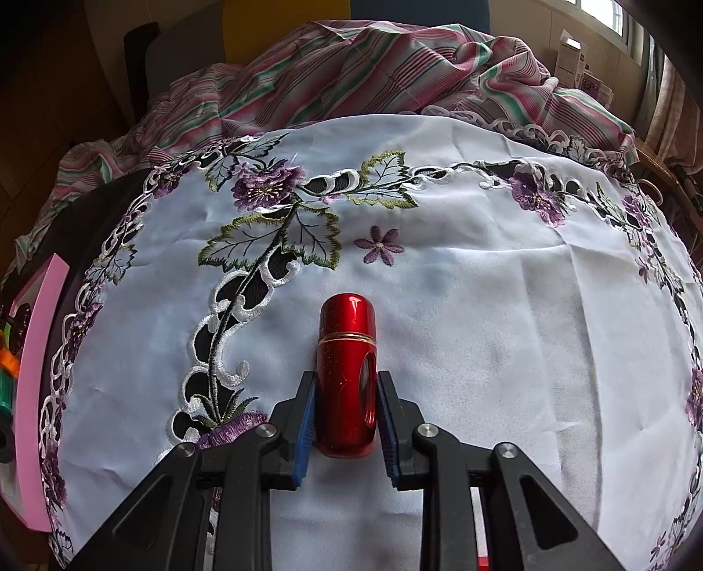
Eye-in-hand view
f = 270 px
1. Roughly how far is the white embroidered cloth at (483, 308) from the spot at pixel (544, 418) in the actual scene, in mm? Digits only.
70
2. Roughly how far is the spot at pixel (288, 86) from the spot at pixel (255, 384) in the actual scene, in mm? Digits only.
490
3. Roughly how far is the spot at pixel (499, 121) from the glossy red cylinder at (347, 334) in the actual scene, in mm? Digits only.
320
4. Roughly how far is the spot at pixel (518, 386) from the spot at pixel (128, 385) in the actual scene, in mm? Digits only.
225
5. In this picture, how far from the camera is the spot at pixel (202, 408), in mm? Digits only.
119
